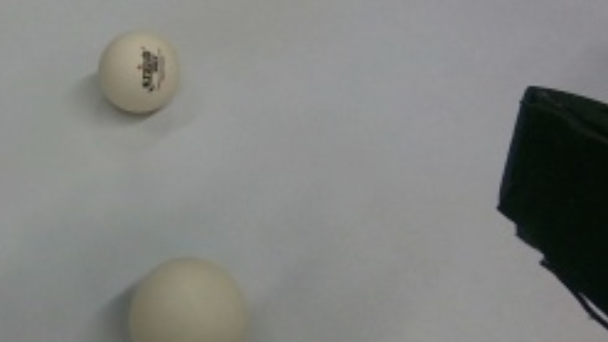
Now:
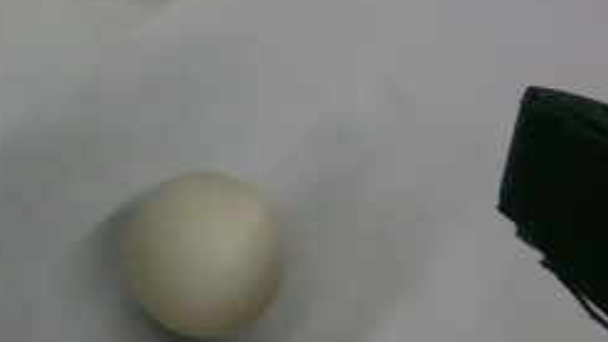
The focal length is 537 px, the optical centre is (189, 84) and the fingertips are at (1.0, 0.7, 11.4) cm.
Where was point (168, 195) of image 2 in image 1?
[159, 272]
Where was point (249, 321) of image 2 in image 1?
out of view
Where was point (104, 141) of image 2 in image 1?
[112, 238]
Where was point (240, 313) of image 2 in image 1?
out of view
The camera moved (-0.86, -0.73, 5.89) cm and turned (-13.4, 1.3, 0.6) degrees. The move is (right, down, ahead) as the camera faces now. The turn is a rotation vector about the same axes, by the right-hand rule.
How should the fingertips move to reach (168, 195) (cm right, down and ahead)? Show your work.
Same point in image 1: (159, 272)
Lens distortion: small
Corrected for the turn = (159, 272) rotated by (13.4, -1.3, -0.6) degrees = (150, 140)
Shift in y = 140 − 195 = -55 px
Pixels from centre = 140 − 84 = 56 px
Depth = (focal length × move down − pixels from centre × move ahead) / shift = (537 × (-0.73) − 56 × 5.89) / (-55) = (-392.01 − 329.84) / (-55) = -721.85 / (-55) = 13.1 cm
Right of the camera = (x − centre x) × depth / focal length = (168 − 189) × 13.1 / 537 = -0.5 cm
Down from the camera = (y − centre y) × depth / focal length = (195 − 84) × 13.1 / 537 = 2.7 cm
From the fingertips = (right, down, depth) − fingertips = (-0.5, 2.7, 13.1) − (1.0, 0.7, 11.4) = (-1.5, 2.0, 1.7) cm
Between the fingers? no
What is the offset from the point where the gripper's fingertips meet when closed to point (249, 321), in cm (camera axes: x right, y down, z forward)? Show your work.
Same point in image 1: out of view, so can't triangulate
Depth ≈ 12.6 cm
Right of the camera = (x − centre x) × depth / focal length = (249 − 189) × 12.6 / 537 = 1.4 cm
Down from the camera = (y − centre y) × depth / focal length = (321 − 84) × 12.6 / 537 = 5.6 cm
From the fingertips = (right, down, depth) − fingertips = (1.4, 5.6, 12.6) − (1.0, 0.7, 11.4) = (0.4, 4.9, 1.2) cm
Between the fingers? no
